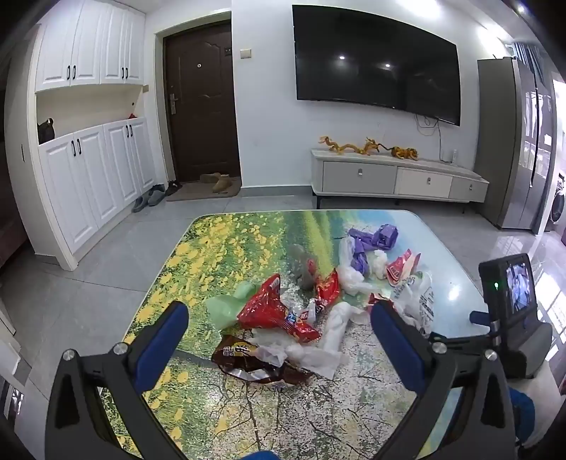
Which is the closer of the two, the point at x=180, y=128 or the point at x=464, y=254?
Answer: point at x=464, y=254
what's the real distance the point at x=299, y=52 to the point at x=464, y=254
Give it in m. No need to be exact.
Answer: 1.84
The point at x=100, y=255 is how far from the camera? Give it in m. No need to be exact.
Answer: 1.19
0.5 metres: is the point at x=299, y=52 farther than that from the camera? (Y/N)
Answer: Y
Given 3 metres, is the point at x=376, y=165 nearer the camera than that? (Y/N)
Answer: Y
